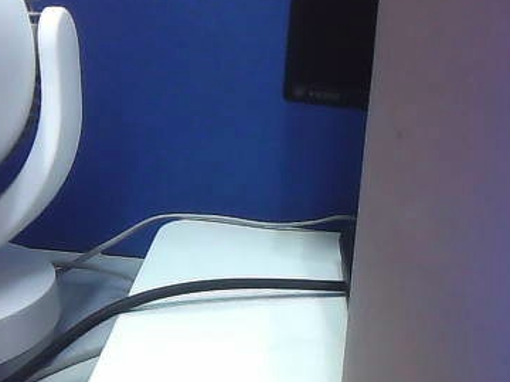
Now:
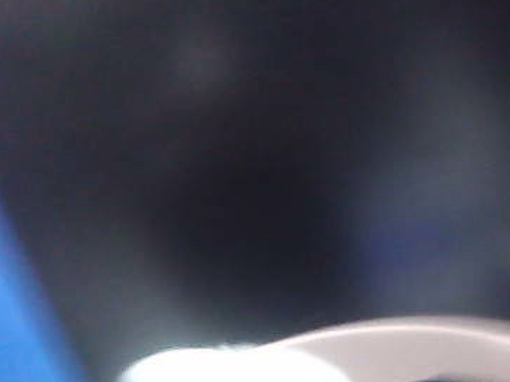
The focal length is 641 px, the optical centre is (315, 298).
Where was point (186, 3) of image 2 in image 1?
out of view
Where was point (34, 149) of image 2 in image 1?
out of view
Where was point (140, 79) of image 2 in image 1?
out of view
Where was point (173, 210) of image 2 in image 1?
out of view
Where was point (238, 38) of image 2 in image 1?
out of view
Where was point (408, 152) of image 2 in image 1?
out of view
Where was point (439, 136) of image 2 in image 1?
out of view
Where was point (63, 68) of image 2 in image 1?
out of view
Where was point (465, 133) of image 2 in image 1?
out of view
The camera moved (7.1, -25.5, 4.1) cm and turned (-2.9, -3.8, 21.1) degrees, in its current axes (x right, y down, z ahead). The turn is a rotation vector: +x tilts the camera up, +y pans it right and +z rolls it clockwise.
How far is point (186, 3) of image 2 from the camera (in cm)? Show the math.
In image 1: out of view, so can't triangulate
Depth by eye ≈ 29.1 cm
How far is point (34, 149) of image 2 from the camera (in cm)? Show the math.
In image 1: out of view, so can't triangulate
Depth by eye ≈ 31.1 cm
